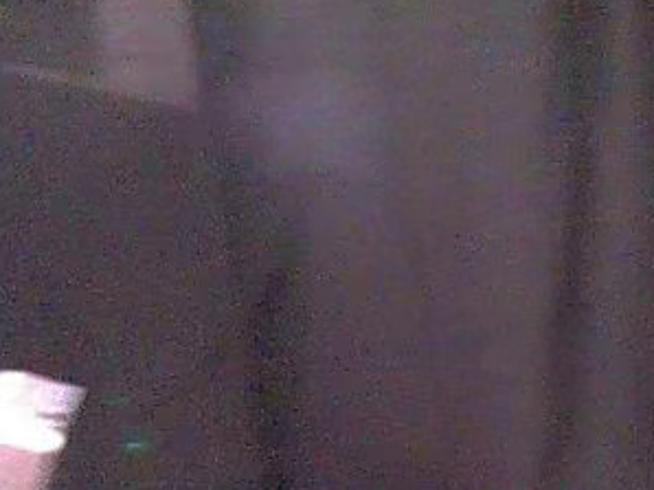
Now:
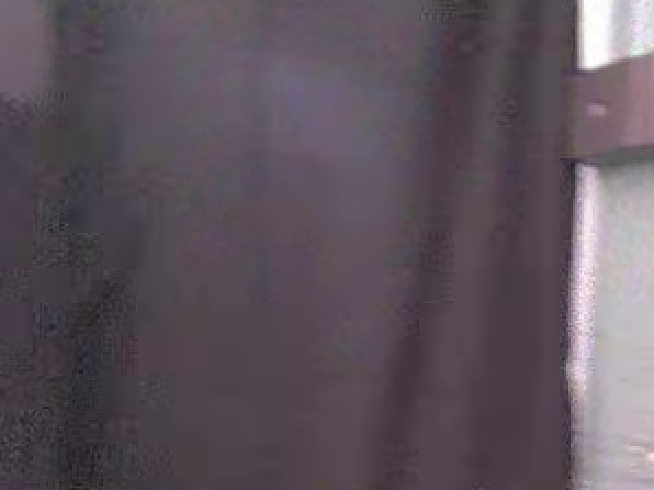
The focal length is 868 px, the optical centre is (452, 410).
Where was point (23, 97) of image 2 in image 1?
[173, 106]
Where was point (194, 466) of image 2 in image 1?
[372, 433]
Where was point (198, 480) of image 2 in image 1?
[378, 445]
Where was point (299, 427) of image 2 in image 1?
[467, 384]
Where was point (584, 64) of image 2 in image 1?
out of view
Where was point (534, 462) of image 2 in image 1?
out of view
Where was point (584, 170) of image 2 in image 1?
out of view
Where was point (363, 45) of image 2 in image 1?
out of view
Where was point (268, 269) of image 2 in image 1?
[418, 233]
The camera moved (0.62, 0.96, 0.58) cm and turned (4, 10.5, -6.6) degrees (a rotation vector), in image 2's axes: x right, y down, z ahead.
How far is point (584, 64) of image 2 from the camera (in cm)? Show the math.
Match in image 1: out of view, so can't triangulate
Estimated depth ≈ 86.5 cm
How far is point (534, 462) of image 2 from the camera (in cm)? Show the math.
Match in image 1: out of view, so can't triangulate
Estimated depth ≈ 87.8 cm
